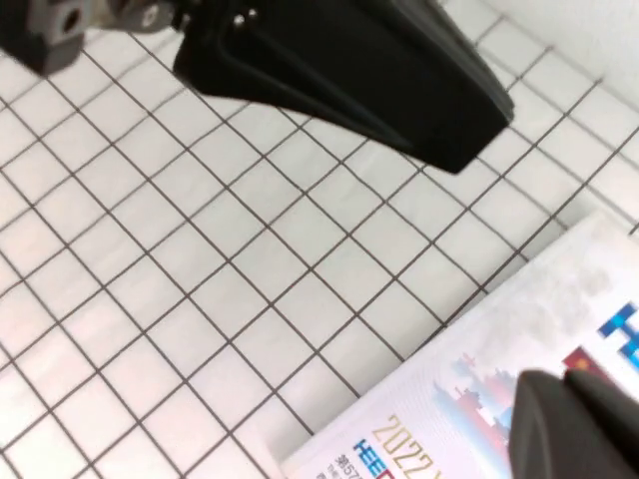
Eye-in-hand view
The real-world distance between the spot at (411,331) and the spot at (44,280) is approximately 0.28 m.
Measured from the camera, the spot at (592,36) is 0.48 m away.
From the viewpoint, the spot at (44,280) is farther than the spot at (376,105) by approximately 0.31 m.
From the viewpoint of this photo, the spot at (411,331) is 0.43 m away.
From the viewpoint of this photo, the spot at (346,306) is 0.44 m away.
